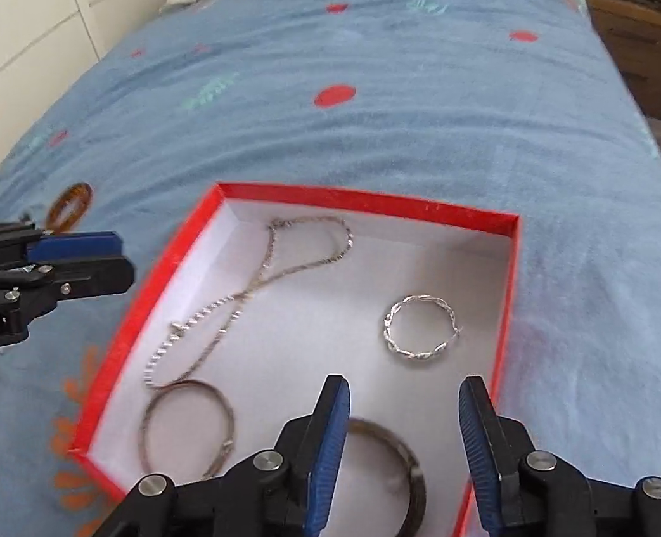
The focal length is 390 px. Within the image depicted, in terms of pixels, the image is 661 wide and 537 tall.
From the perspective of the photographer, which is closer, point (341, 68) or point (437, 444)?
point (437, 444)

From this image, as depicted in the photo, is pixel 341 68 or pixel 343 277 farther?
pixel 341 68

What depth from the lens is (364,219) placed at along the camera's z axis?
9.32 inches

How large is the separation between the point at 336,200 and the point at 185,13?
120.5cm

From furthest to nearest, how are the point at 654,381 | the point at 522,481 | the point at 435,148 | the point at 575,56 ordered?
the point at 575,56 > the point at 435,148 > the point at 654,381 > the point at 522,481

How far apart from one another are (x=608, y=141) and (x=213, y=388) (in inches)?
14.61

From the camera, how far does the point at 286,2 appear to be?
732 millimetres

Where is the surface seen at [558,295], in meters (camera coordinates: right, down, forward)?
(0.126, 0.014, 0.191)

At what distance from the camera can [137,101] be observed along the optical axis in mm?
532

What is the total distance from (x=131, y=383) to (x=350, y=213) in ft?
0.577

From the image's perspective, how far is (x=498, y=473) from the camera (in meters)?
0.065

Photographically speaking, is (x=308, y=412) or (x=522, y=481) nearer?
(x=522, y=481)

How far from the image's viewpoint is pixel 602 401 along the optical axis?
0.151 m

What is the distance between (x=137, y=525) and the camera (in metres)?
0.058

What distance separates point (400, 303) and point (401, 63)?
334 mm

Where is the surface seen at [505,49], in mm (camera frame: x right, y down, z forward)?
(213, -292, 415)

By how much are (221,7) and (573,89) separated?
0.965 m

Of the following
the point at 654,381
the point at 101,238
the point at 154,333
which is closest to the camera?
the point at 654,381

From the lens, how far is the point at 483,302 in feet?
0.644

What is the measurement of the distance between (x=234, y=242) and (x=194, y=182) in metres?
0.104

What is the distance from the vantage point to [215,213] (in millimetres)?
270

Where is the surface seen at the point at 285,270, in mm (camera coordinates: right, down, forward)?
(-29, 1, 252)

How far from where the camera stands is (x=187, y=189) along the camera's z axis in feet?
1.112
